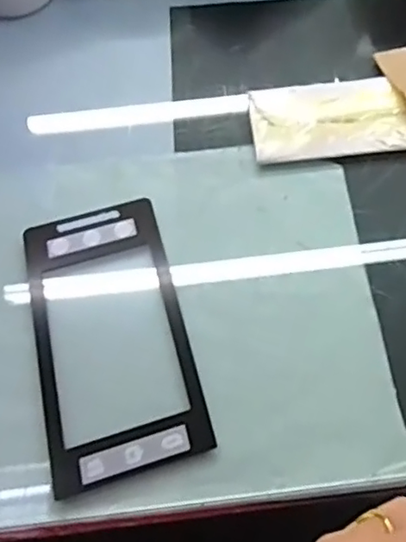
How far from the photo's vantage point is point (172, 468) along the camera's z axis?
0.39 m

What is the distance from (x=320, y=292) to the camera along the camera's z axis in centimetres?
43.9

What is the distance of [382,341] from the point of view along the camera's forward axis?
0.42 metres

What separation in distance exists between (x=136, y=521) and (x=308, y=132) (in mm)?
314

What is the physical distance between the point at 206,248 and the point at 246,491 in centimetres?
16.9

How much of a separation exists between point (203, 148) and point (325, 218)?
0.408ft

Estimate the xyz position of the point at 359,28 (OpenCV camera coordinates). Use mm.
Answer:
(184, -284, 674)

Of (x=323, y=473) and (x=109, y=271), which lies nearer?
(x=323, y=473)

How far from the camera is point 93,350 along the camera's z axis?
1.401 feet

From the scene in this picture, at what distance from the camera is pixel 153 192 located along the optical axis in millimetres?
485

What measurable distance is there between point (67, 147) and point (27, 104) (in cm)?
8.4

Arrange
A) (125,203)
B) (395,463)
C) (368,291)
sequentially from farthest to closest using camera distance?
(125,203) → (368,291) → (395,463)

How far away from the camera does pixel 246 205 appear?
48.0 cm

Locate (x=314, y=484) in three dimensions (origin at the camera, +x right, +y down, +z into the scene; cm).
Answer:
(6.9, 12.9, 38.3)

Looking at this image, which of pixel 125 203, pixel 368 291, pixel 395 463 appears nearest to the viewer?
pixel 395 463

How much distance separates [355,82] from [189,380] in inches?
11.84

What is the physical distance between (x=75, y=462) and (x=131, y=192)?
202 mm

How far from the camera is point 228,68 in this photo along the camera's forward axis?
1.838 ft

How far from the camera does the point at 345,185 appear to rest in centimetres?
47.9

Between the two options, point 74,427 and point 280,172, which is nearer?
point 74,427

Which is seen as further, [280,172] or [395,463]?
[280,172]

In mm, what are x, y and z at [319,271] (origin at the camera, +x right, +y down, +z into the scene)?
(86, 0, 442)

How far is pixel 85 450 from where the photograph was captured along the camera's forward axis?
1.301 ft
